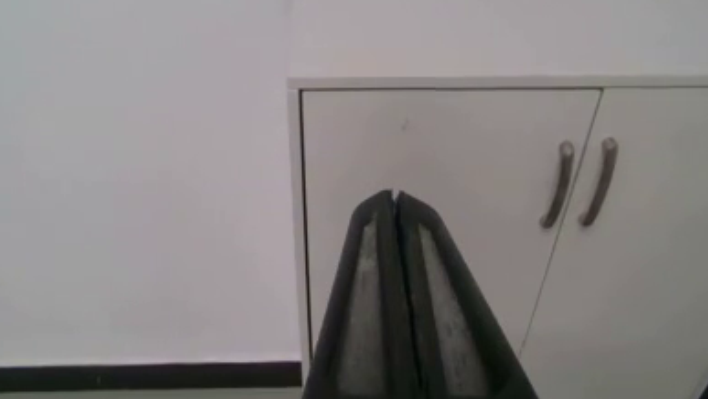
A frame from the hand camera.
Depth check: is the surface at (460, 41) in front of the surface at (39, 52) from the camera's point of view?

Yep.

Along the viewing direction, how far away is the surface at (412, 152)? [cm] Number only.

49.5

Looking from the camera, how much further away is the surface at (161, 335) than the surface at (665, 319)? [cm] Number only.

36.2

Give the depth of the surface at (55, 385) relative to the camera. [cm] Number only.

106.0

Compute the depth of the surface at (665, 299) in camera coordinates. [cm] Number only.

63.5

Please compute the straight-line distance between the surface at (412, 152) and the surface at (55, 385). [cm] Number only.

90.1

